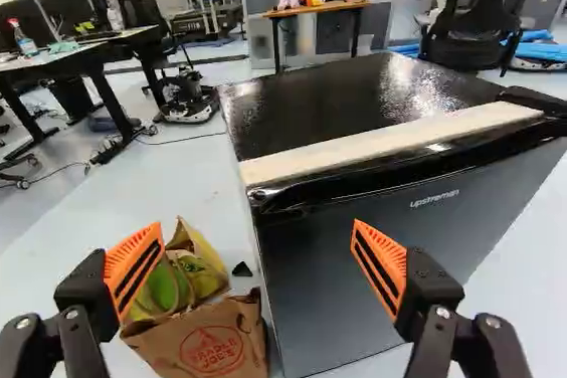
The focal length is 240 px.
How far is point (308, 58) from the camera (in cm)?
312.5
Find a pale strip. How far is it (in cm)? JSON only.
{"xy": [342, 151], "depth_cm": 29.3}
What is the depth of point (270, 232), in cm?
27.8
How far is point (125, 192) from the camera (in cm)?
156.7
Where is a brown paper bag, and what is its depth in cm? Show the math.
Location: (206, 349)
Opposite edges: (151, 366), (265, 334)
Span in pixels = √((265 − 151)² + (366 − 334)²) = 118 px
Actual span ≈ 32.7 cm
Distance from the camera = focal length × actual span / span in pixels = 240 × 32.7 / 118 = 66.5 cm
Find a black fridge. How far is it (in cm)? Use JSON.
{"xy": [447, 196], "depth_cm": 30.9}
